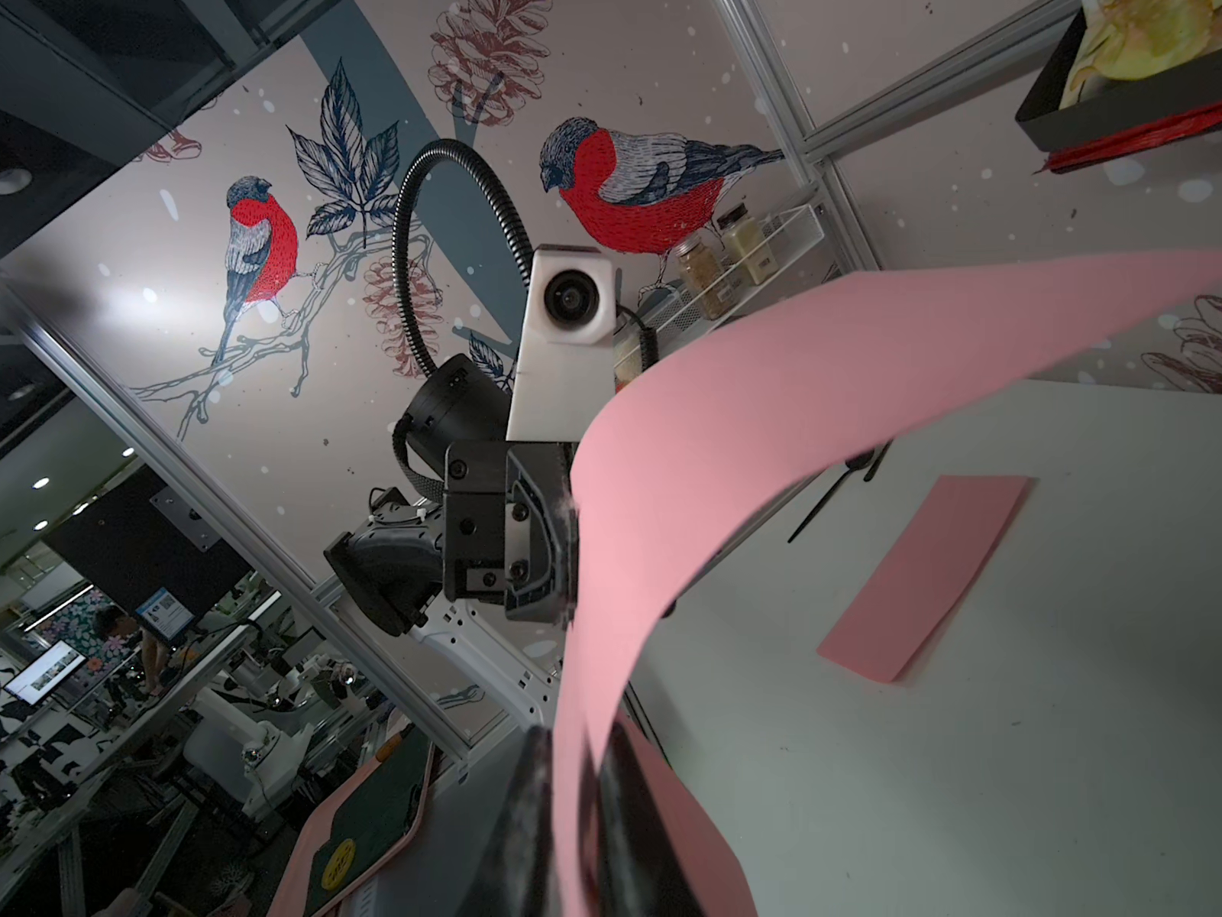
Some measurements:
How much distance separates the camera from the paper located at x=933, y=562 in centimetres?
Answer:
60.7 centimetres
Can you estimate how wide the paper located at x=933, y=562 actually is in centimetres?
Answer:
9.5 centimetres
